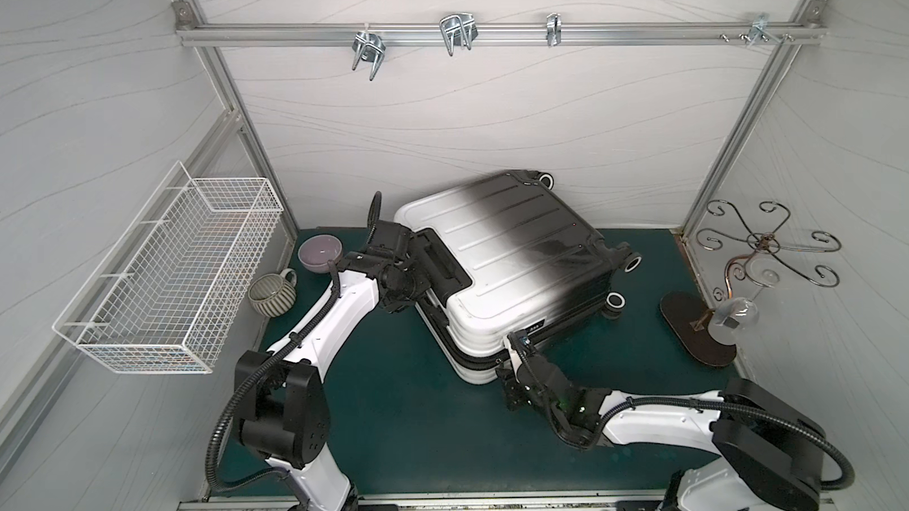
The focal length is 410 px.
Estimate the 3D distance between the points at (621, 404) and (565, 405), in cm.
10.1
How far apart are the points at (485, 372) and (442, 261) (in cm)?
25.1
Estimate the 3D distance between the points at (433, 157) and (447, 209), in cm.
21.8
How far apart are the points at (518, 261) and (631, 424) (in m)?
0.402
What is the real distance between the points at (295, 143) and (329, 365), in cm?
72.7
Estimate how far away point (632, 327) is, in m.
1.025
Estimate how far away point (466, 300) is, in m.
0.795
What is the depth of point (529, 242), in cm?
89.5
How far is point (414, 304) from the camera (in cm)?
80.2
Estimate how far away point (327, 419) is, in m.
0.505
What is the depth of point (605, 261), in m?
0.870
